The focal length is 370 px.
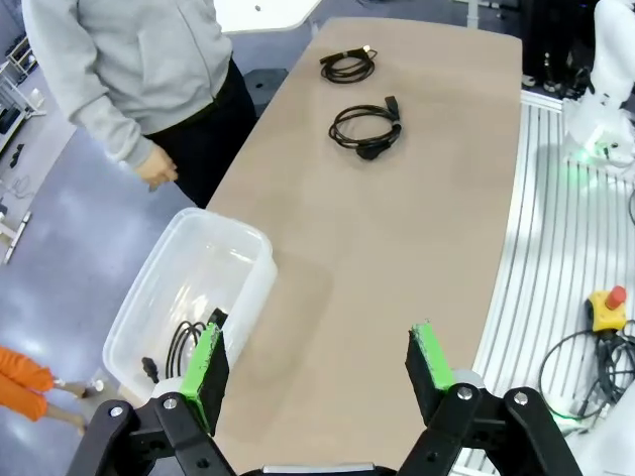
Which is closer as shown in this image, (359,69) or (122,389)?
(122,389)

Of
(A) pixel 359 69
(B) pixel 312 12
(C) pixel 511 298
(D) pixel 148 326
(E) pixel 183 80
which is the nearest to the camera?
(D) pixel 148 326

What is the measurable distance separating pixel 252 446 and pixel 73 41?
0.819 meters

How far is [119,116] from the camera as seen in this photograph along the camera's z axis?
2.169 ft

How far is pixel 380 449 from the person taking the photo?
488mm

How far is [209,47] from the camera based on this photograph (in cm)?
77.8

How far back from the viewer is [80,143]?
8.840 feet

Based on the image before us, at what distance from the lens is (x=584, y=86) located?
5.386 ft

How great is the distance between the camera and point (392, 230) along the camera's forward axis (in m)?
0.649

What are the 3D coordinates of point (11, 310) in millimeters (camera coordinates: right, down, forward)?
(-2339, 538, 2051)

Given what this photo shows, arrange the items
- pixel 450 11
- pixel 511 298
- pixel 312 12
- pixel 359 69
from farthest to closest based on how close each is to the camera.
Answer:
pixel 450 11
pixel 312 12
pixel 359 69
pixel 511 298

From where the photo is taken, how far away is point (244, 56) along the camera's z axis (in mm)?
2546

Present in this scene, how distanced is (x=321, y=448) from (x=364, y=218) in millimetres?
409

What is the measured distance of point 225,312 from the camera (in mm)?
644

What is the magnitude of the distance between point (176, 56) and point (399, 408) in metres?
0.830

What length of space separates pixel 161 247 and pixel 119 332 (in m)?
0.171

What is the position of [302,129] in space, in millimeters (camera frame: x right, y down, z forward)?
(-35, -249, 814)

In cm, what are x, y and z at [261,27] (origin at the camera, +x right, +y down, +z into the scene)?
(-19.1, -72.5, 110.8)

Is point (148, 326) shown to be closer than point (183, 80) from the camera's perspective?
Yes

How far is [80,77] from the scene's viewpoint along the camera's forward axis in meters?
0.572

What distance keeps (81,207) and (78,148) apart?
770mm

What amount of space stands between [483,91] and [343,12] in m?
2.182

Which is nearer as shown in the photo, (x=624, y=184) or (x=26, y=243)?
(x=624, y=184)
